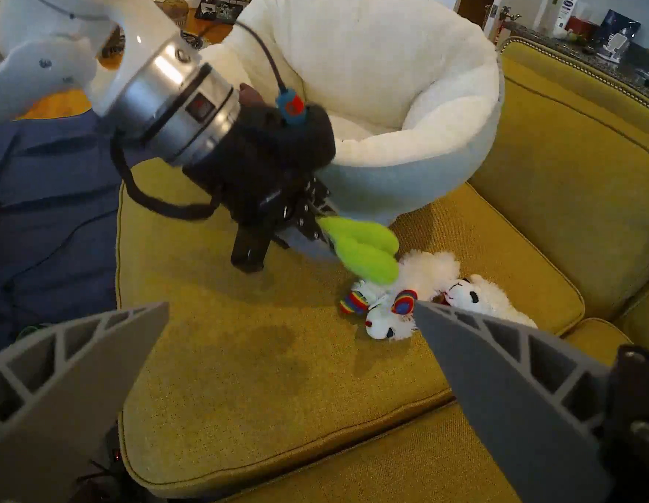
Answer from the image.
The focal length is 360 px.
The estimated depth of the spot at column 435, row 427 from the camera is 40.5 cm.
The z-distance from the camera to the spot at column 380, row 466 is 36.1 cm.
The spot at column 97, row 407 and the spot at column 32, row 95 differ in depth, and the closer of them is the spot at column 97, row 407.
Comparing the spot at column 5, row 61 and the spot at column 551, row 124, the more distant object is the spot at column 551, row 124.
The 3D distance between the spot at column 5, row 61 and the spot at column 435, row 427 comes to 49.6 cm.
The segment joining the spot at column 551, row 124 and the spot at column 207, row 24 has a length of 419.8 cm.
